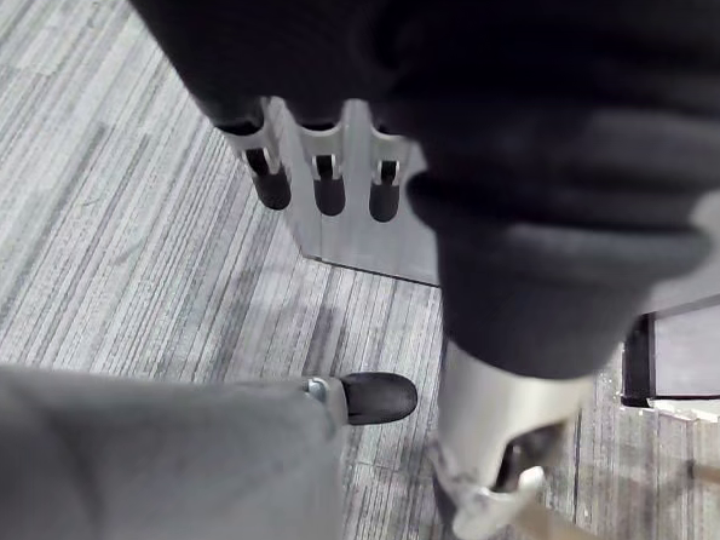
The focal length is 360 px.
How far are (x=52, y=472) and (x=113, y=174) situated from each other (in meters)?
0.596

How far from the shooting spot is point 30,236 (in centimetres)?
54.5

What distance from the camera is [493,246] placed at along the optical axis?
0.060 m

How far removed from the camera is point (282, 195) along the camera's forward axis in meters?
0.175

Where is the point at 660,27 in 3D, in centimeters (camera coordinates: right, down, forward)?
(3.2, -2.6, 3.9)

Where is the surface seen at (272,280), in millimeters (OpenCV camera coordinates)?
(-130, 16, 549)

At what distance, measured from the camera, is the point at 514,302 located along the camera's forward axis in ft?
0.210

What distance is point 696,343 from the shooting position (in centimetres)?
44.2

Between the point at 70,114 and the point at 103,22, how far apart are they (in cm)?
19.4

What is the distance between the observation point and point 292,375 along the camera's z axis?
510mm

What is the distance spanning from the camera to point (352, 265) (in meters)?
0.544

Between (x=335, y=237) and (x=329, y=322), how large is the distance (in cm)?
14.4

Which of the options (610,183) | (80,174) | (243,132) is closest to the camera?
(610,183)

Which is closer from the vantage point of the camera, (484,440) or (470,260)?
(470,260)

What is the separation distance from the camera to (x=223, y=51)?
6.3 centimetres

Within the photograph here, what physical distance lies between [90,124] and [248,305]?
0.394 metres

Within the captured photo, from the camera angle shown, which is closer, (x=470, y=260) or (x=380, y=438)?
(x=470, y=260)

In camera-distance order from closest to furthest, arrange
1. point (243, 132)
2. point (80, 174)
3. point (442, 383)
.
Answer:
point (442, 383) → point (243, 132) → point (80, 174)

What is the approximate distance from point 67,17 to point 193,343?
0.628 meters

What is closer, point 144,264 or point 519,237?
point 519,237

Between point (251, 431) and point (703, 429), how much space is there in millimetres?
686

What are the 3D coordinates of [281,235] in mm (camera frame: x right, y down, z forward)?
(-122, -53, 571)

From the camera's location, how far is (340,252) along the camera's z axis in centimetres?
50.2
